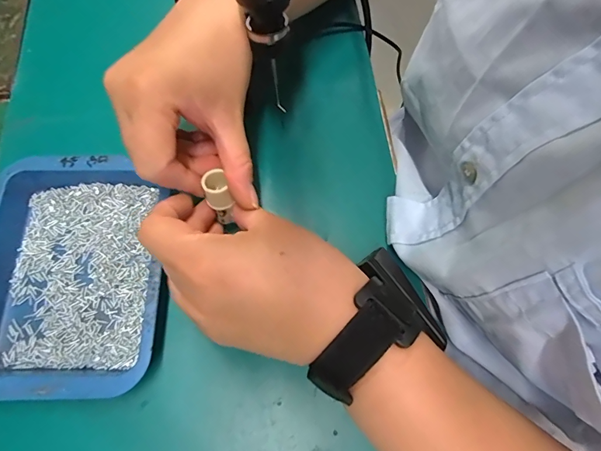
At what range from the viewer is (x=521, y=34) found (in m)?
0.176

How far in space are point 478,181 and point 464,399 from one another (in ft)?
0.344

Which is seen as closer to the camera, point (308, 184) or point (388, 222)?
point (388, 222)

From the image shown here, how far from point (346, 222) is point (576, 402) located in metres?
0.166

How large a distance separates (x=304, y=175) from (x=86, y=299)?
0.177 meters

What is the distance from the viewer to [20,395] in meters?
0.222

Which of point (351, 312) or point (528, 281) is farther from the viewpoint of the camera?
point (351, 312)

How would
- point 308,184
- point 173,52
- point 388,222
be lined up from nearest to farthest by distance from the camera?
point 173,52 < point 388,222 < point 308,184

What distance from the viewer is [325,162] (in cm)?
31.0

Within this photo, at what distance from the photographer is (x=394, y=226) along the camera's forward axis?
0.265 meters

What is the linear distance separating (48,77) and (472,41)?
0.336m

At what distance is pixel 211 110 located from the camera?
223 millimetres

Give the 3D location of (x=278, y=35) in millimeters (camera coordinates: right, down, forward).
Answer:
(-13, -111, 227)

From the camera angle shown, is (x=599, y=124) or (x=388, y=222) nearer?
(x=599, y=124)

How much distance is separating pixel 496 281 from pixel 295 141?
18.8 centimetres

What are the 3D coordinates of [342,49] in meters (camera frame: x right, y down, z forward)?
(0.038, -0.158, 0.350)

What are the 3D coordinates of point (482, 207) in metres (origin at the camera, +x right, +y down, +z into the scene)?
(0.092, -0.009, 0.196)

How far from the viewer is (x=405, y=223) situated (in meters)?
0.263

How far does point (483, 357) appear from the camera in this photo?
0.283 m

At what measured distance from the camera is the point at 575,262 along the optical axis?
0.486ft

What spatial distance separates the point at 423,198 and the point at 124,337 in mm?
224

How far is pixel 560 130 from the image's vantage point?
6.20 inches

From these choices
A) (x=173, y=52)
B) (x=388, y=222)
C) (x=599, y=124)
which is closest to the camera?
(x=599, y=124)
